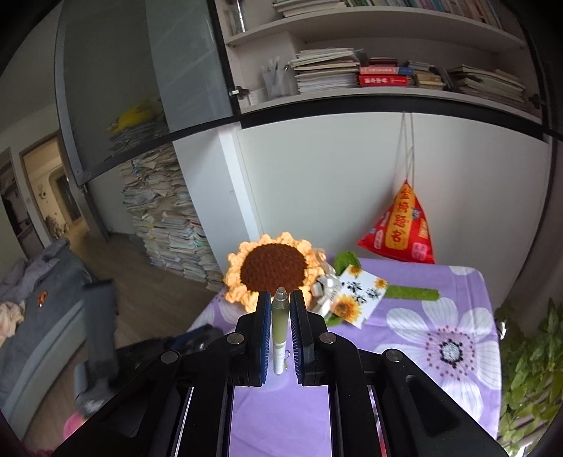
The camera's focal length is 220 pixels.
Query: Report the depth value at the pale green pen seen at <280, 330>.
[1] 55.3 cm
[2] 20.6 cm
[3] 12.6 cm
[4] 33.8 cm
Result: [3]
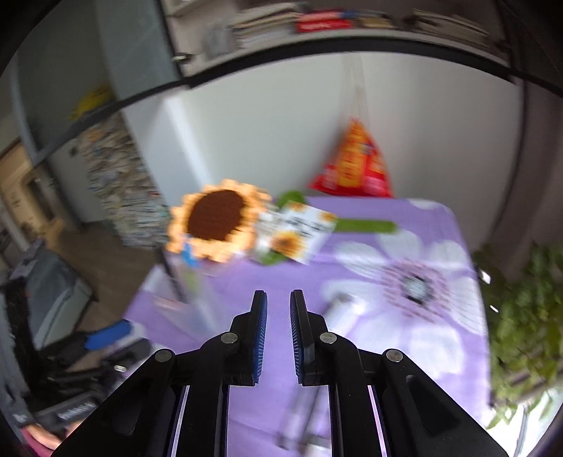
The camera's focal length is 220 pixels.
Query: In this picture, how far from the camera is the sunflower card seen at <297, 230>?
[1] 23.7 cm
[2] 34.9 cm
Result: [2]
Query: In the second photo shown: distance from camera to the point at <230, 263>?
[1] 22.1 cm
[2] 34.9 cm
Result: [2]
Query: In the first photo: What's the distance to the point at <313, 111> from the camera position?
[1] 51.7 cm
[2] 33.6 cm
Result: [1]
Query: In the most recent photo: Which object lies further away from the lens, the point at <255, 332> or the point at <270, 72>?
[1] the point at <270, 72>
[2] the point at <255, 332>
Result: [1]
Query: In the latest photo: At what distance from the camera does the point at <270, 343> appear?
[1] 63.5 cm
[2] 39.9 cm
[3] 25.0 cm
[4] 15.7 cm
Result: [3]
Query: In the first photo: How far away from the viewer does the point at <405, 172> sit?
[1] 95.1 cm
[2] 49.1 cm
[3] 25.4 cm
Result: [2]
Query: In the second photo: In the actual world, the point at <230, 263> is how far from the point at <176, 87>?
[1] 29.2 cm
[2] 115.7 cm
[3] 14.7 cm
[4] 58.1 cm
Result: [4]
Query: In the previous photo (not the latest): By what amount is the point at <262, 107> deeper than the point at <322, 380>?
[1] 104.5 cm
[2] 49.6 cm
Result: [2]
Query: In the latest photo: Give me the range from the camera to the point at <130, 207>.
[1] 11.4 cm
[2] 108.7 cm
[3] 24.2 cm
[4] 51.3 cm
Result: [2]
